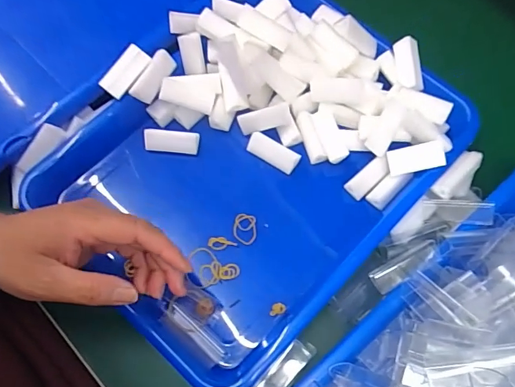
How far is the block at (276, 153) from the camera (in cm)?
39.5
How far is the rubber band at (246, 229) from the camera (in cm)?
37.2
